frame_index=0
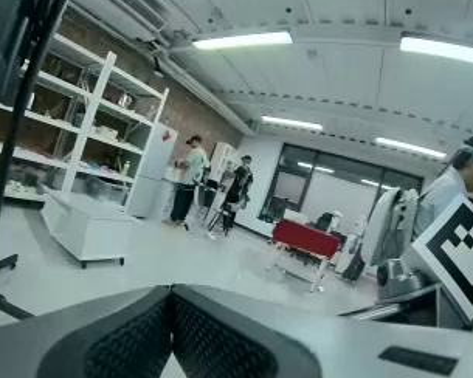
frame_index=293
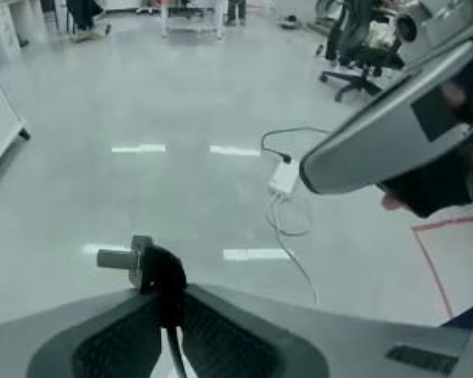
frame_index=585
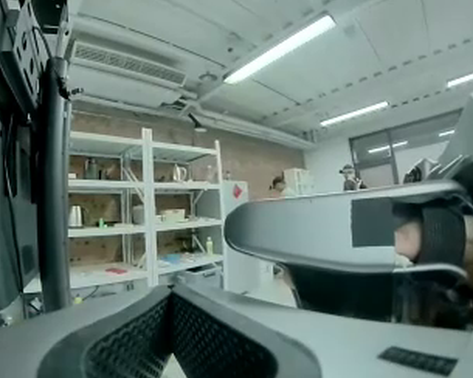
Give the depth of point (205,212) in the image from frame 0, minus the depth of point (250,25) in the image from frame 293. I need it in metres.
1.95 metres
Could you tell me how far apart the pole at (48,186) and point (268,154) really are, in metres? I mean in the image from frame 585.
Around 4.75 metres
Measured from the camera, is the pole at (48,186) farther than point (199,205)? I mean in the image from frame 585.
Nope
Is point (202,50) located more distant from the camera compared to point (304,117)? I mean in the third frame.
Nope
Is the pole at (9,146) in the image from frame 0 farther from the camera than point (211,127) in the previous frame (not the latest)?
Nope
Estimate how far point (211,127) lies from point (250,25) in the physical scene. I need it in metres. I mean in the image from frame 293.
Around 3.24 metres
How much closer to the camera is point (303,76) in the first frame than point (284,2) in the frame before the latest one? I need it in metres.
0.53 metres
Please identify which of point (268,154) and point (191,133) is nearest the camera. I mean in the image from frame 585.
Point (191,133)
